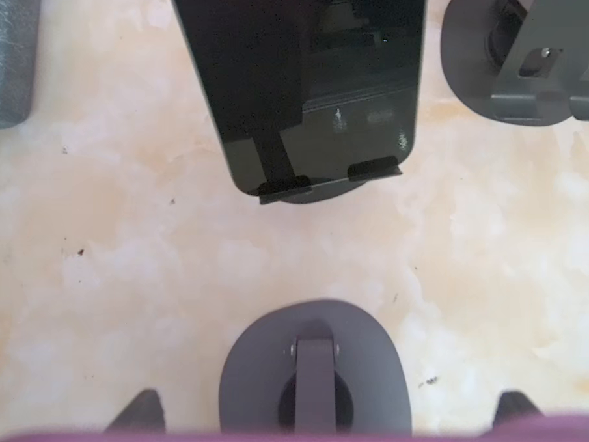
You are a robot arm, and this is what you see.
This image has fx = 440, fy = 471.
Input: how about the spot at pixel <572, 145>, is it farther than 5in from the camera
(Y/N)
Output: Y
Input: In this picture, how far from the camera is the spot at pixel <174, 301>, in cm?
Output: 21.2cm
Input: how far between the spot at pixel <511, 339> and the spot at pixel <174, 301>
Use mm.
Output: 156mm
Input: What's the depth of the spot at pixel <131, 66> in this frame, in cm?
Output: 22.9cm
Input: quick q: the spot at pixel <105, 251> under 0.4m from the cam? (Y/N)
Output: Y
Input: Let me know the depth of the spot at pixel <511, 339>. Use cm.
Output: 20.0cm
